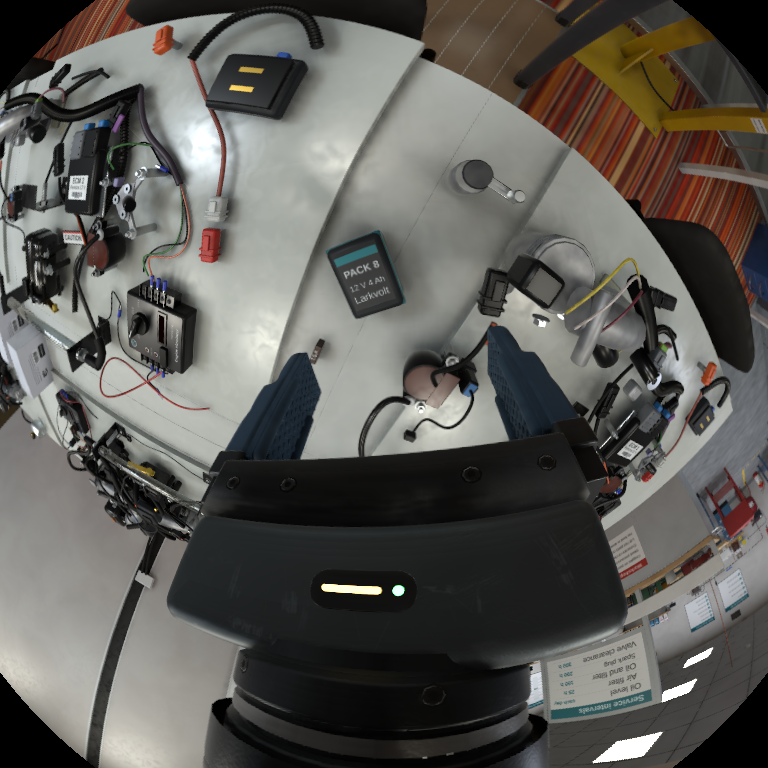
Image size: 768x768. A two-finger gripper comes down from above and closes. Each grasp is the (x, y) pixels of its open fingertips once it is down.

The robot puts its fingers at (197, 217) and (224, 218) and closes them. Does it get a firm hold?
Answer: No

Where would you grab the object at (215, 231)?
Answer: [[197, 238], [234, 248]]

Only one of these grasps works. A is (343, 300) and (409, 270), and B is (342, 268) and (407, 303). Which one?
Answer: A

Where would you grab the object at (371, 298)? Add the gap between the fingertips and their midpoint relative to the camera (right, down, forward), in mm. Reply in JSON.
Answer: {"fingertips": [[336, 284], [403, 259]], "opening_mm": 80, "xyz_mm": [-16, -123, 302]}

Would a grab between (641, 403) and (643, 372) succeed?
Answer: No

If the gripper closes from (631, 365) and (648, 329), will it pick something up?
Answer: No

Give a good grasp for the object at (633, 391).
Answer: [[612, 390], [633, 368]]

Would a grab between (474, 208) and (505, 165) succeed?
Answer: Yes

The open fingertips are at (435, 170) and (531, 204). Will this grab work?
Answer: Yes

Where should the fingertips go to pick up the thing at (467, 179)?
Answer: [[441, 156], [524, 216]]

